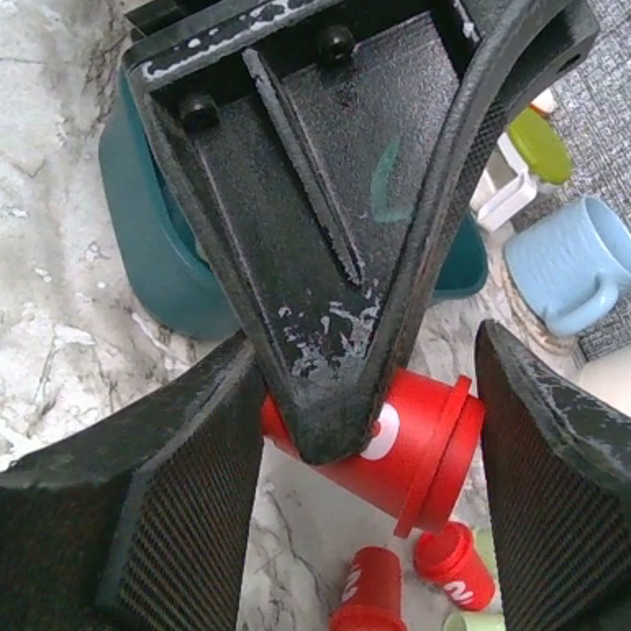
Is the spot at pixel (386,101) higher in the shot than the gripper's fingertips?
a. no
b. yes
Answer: b
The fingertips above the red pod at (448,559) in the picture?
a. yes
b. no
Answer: a
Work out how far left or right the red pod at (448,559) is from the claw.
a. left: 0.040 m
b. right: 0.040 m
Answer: b
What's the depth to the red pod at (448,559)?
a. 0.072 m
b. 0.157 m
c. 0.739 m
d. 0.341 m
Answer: d
